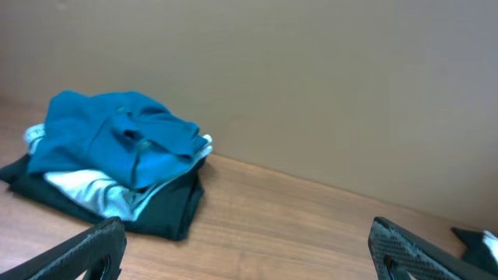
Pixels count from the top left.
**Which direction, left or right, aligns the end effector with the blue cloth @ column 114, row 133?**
left

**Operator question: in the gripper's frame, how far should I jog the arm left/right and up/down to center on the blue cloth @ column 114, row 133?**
left by 8.8 inches / down by 3.9 inches

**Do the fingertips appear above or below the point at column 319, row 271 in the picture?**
above

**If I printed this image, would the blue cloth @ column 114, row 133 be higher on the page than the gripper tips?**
yes

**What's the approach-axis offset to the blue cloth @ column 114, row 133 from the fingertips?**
around 12.1 inches

